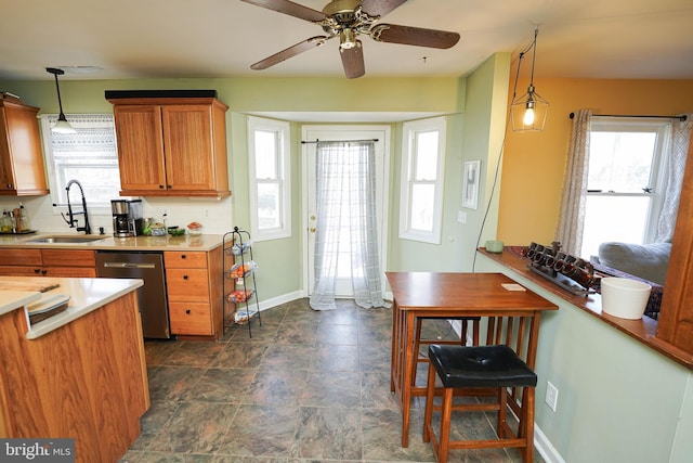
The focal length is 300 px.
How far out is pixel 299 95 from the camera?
2.98m

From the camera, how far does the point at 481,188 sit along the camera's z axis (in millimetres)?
2496

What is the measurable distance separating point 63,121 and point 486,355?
12.5 feet

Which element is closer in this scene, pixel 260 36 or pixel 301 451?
pixel 301 451

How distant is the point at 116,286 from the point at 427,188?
2.82 m

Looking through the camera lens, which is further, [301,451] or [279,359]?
[279,359]

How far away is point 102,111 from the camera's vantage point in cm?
309

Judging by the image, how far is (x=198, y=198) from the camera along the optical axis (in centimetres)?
316

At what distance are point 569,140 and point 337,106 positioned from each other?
2.35m

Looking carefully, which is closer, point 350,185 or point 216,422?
point 216,422

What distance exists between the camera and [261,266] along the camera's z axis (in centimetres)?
336

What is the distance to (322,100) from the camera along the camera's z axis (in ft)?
9.78

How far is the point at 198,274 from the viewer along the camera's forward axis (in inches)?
103

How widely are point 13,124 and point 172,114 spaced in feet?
5.44

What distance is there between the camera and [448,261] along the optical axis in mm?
3094

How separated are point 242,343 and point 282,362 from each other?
0.53 metres

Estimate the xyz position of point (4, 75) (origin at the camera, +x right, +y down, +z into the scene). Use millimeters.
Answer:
(-3314, -1513, 2896)

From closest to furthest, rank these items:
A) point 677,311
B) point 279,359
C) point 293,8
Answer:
1. point 677,311
2. point 293,8
3. point 279,359

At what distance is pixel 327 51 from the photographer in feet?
7.71

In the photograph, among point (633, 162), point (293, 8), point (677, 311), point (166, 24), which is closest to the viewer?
point (677, 311)

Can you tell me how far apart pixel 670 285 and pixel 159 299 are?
324cm

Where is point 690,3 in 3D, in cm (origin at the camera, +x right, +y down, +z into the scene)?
(194, -129, 169)

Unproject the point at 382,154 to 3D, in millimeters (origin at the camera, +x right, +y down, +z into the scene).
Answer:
(419, -888, 3447)
